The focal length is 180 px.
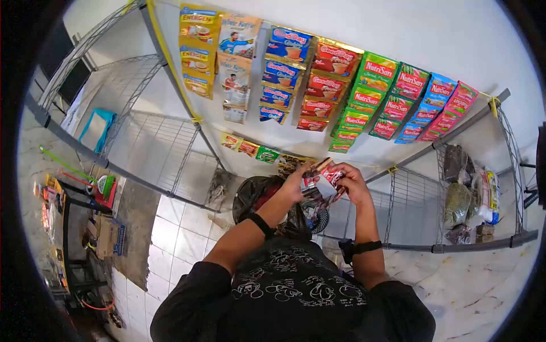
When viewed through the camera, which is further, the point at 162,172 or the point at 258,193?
the point at 258,193

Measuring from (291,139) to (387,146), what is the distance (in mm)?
385

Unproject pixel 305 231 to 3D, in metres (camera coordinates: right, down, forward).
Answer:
(0.104, 0.323, 0.827)

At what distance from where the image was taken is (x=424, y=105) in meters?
0.278

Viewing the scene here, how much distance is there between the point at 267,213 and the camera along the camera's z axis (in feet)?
1.390

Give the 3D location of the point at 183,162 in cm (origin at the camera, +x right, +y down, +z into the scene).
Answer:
(-40.8, -1.4, 62.3)

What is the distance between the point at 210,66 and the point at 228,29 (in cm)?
13.1

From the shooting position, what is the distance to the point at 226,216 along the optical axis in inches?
57.04

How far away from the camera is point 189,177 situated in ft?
3.279

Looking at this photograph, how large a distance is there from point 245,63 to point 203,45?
110 millimetres

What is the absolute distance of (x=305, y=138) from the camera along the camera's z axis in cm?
69.3

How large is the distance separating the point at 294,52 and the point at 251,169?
3.994 feet

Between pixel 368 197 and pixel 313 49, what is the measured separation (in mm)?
382

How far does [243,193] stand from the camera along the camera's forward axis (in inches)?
38.67

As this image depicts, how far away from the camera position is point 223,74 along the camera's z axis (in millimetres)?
352

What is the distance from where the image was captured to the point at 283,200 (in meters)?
0.443

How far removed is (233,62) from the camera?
0.318m

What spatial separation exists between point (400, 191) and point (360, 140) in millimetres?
275

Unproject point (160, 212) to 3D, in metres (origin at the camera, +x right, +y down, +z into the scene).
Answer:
(-1.168, 0.437, 1.298)
